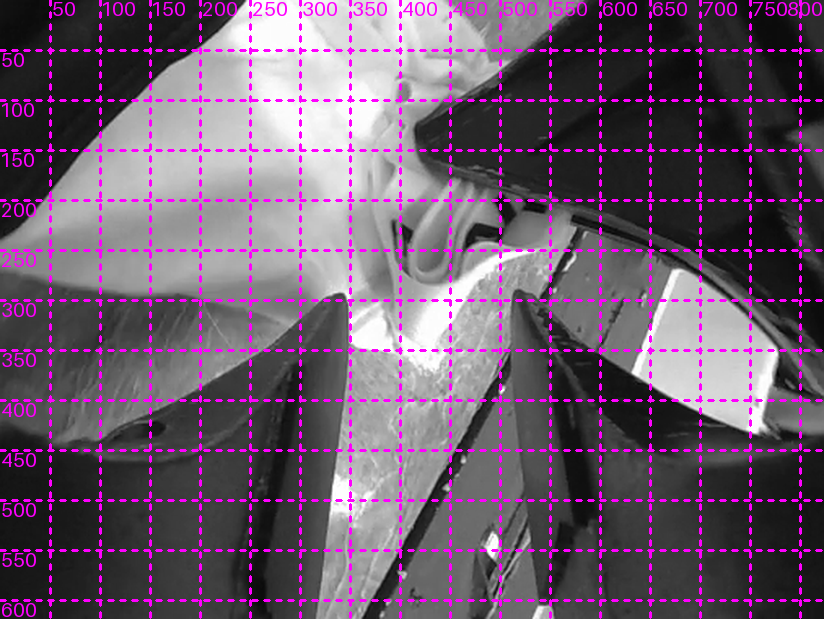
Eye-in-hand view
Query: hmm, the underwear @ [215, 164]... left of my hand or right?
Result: left
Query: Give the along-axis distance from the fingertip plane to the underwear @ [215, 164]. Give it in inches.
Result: 0.6 in
